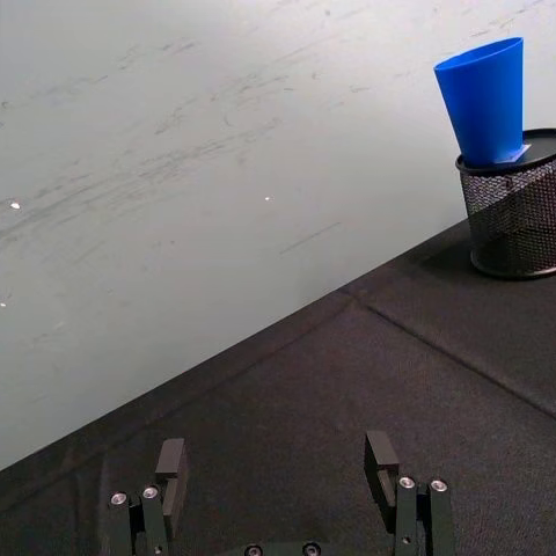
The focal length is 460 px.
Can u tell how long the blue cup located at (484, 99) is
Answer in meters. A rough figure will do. Approximately 0.10 m.
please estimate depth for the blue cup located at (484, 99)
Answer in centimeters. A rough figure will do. About 34 cm.
